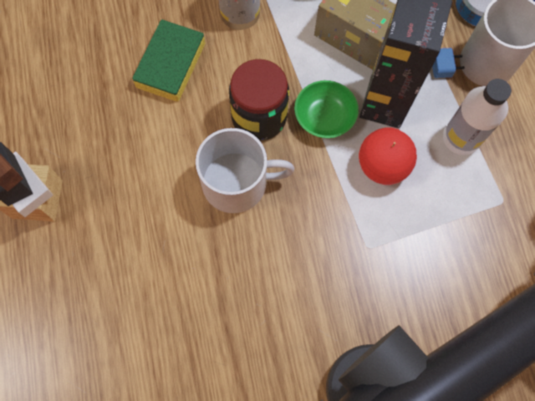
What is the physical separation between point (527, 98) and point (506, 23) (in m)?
0.11

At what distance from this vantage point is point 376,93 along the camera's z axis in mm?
811

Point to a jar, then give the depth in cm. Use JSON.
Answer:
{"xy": [259, 98], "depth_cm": 78.9}

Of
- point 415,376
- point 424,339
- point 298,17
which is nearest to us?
point 415,376

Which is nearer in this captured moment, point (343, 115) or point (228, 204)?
point (228, 204)

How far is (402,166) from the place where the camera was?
80.3 cm

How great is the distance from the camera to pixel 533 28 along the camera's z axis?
852mm

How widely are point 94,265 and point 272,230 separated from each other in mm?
243

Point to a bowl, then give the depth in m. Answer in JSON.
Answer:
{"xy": [326, 109], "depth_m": 0.891}

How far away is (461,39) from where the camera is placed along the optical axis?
3.062ft

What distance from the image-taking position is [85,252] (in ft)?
2.72

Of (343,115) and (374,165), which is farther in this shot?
(343,115)

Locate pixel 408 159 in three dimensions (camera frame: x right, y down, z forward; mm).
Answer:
(183, -54, 804)

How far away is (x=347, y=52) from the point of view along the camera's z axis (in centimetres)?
91.5

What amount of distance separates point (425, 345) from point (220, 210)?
32.3 centimetres

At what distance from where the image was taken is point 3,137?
877 mm

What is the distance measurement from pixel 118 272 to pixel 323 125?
350mm

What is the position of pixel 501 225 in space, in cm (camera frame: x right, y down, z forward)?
(32.1, 3.4, 84.6)

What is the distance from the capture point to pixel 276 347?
79.3cm
